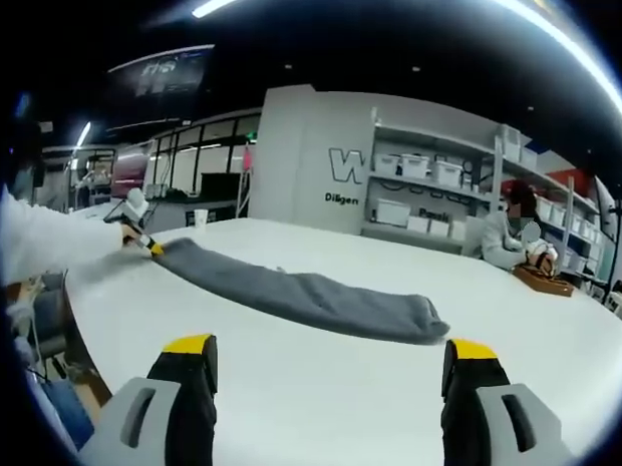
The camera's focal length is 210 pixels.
- Which is farther from the spot the photo was taken from, point 453,197 or point 281,161?
- point 281,161
- Based on this photo, what's the distance between point 453,197 and point 167,190? Give it in centimeters. Don't use digits.
- three hundred ninety-two centimetres
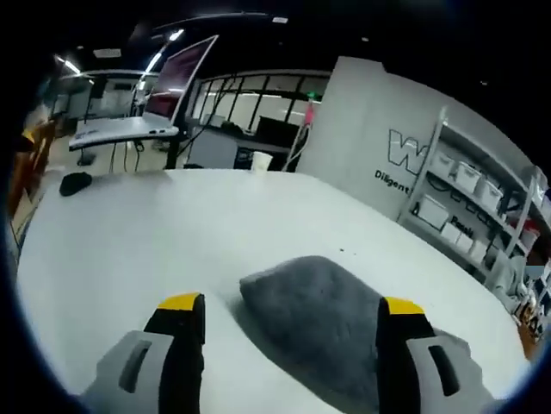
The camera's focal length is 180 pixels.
- Which is farther from the spot the photo was taken from, point 214,244 or point 142,266?
- point 214,244
- Based on this photo, what's the distance between point 225,247 and point 214,132? Give it in centimeters. Don't use digits.
- two hundred twenty-three centimetres
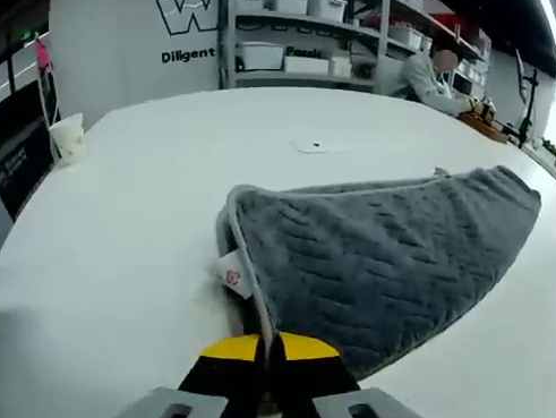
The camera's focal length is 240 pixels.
- Which is farther from the spot the photo was taken from, point 85,181 or point 416,88?
- point 416,88
- Based on this photo, what's the distance between point 416,88 and point 85,181? Give it in centimeters. Don't use digits.
- one hundred sixty-three centimetres
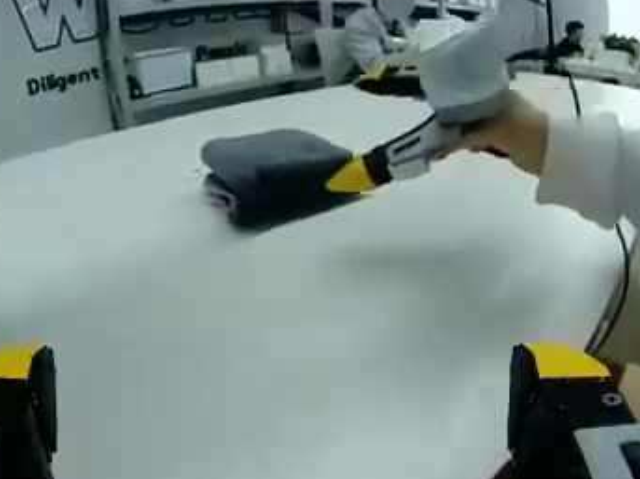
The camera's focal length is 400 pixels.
- Which is farther from the spot the photo was taken from, point 124,95 or point 385,314?
- point 124,95
- Based on this photo, what's the distance between point 96,258 and point 124,95? Give it in centimeters. Don't use digits.
- one hundred eighty-nine centimetres
